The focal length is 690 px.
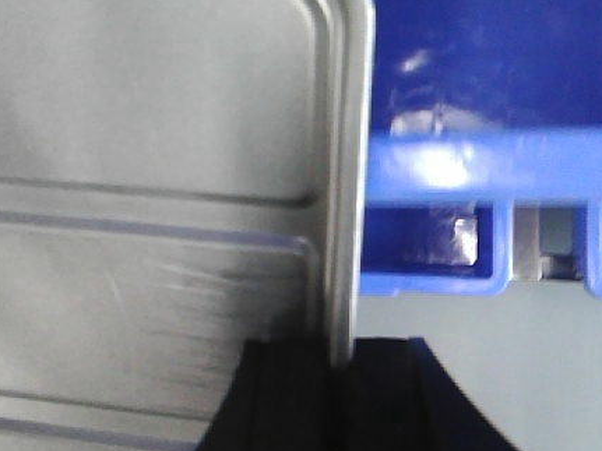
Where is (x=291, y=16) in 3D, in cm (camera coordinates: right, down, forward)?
(-0.2, -3.6, 11.8)

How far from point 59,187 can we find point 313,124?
0.050m

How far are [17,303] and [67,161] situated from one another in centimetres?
3.1

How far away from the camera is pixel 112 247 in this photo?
0.431 feet

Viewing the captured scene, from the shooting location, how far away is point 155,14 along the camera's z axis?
0.122 m

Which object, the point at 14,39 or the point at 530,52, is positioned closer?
the point at 14,39

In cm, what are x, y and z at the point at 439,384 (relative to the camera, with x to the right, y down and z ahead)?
(1.9, 2.2, 9.7)

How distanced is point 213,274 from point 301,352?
0.090ft

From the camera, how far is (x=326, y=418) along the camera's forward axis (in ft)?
0.307

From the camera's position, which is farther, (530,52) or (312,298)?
(530,52)

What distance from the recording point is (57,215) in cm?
13.4

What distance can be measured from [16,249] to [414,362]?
8.1cm

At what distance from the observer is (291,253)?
0.406 feet

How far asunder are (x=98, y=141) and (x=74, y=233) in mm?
18

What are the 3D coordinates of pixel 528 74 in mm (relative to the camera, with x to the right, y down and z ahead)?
(126, -84, 378)

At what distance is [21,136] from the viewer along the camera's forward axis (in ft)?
0.435

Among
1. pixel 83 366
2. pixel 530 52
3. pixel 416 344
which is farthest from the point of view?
pixel 530 52

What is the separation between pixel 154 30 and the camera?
0.122 meters

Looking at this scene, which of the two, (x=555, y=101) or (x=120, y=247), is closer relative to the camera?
(x=120, y=247)

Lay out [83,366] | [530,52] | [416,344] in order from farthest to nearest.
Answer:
[530,52]
[83,366]
[416,344]

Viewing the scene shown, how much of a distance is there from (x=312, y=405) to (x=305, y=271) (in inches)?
1.30

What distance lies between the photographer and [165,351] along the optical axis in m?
0.133

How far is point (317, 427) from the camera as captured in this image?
0.293ft
